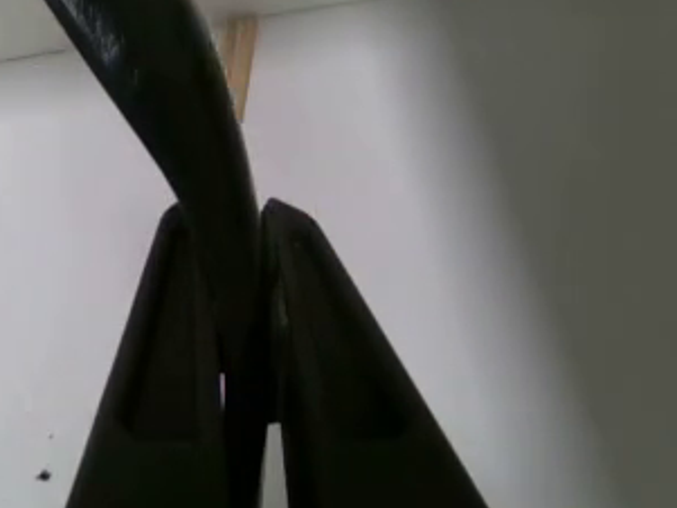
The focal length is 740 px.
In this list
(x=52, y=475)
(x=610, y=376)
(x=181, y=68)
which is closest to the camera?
(x=181, y=68)

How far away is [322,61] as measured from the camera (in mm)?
281

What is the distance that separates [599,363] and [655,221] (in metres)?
0.058

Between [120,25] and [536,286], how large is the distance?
21.8 cm

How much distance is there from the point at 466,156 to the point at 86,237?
143 millimetres

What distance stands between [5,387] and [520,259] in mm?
187

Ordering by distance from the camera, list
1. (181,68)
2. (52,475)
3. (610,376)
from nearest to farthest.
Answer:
(181,68) → (52,475) → (610,376)

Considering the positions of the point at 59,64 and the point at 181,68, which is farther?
the point at 59,64

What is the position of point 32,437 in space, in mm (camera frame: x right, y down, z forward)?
(-101, 62, 227)

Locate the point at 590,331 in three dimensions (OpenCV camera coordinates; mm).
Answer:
(86, 27, 276)

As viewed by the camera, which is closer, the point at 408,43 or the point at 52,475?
the point at 52,475

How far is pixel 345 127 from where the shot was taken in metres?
0.277

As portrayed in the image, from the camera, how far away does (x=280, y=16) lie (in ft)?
0.926

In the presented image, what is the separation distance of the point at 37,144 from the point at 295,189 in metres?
0.097

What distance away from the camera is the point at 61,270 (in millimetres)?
242

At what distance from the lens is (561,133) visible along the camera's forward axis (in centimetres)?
29.2

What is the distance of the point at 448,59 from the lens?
291mm

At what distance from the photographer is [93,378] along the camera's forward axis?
0.773ft

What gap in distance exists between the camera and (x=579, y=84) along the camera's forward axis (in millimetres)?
297

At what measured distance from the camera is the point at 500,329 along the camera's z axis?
27.0cm

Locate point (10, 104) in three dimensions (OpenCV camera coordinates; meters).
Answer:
(-0.122, -0.056, 0.252)

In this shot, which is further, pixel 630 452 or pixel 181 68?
pixel 630 452

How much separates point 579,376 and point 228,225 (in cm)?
20.7
